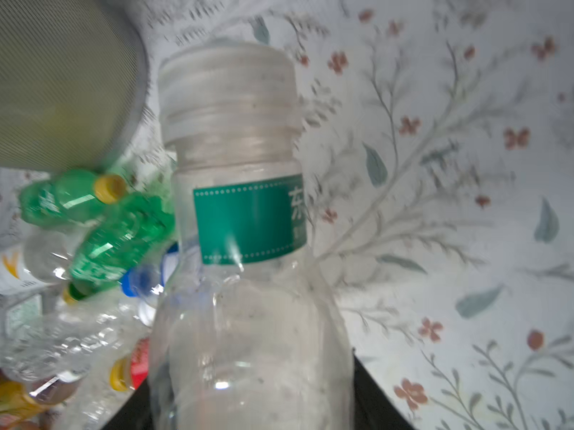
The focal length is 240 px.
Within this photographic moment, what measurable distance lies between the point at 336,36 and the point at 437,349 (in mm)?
245

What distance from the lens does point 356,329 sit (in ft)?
0.66

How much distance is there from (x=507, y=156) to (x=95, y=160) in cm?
40.3

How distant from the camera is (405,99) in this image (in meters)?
0.20

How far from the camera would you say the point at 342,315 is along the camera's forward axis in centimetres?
20.3

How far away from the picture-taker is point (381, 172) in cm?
19.9

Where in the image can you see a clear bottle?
[245, 261]

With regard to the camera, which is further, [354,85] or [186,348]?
[354,85]

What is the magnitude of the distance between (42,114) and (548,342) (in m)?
0.43

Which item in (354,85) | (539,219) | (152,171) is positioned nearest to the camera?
(539,219)

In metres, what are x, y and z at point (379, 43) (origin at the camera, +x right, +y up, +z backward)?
(0.073, 0.131, -0.203)

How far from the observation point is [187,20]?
268 mm

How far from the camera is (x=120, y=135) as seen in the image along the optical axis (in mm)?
280

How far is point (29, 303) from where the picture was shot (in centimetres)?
28.7

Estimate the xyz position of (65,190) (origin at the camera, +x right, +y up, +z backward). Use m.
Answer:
(-0.250, 0.026, -0.245)

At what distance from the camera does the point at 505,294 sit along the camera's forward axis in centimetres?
17.4

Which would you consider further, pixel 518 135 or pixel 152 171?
pixel 152 171

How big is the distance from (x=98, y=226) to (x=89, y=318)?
0.438ft
